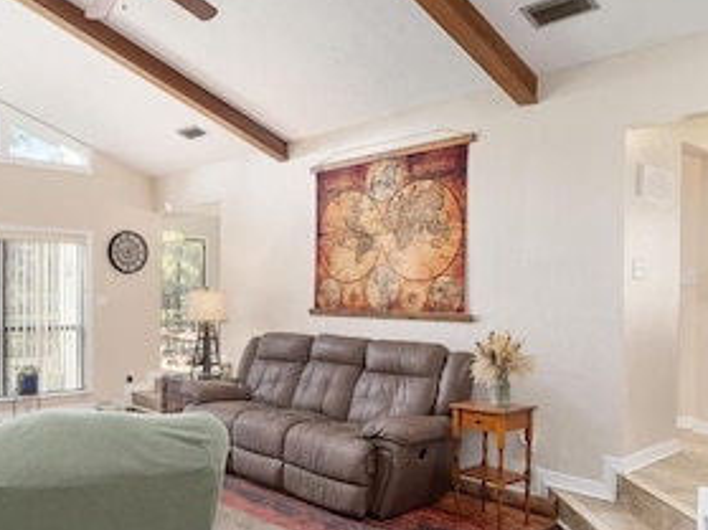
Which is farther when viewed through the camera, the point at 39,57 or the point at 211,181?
the point at 211,181

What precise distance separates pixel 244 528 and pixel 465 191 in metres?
2.77

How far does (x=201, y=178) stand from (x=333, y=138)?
2007 mm

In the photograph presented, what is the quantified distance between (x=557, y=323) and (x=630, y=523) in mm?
1244

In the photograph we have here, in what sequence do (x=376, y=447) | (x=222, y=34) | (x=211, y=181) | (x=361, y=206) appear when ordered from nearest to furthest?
1. (x=376, y=447)
2. (x=222, y=34)
3. (x=361, y=206)
4. (x=211, y=181)

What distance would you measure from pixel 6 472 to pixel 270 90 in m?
4.29

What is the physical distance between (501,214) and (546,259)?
463 mm

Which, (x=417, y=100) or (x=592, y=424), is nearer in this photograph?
(x=592, y=424)

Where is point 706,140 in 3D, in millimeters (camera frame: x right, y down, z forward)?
(2491, -880, 5289)

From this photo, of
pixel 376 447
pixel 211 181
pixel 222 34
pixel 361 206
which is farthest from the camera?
pixel 211 181

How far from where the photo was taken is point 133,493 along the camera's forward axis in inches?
69.9

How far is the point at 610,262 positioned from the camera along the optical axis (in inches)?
167

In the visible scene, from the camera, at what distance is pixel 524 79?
4512mm

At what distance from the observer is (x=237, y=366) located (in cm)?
637

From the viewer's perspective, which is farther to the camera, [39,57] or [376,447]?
[39,57]

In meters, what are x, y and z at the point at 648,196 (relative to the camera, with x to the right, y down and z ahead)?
(1.76, -0.40, 4.41)

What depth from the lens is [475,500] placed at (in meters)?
4.50

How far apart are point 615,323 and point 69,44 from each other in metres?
4.54

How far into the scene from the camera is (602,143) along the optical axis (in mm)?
4296

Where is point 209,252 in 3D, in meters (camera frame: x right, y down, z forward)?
(-2.39, -0.19, 10.60)

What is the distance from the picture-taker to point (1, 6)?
16.1 ft

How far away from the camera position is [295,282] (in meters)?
6.18

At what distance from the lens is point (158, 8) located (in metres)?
4.59
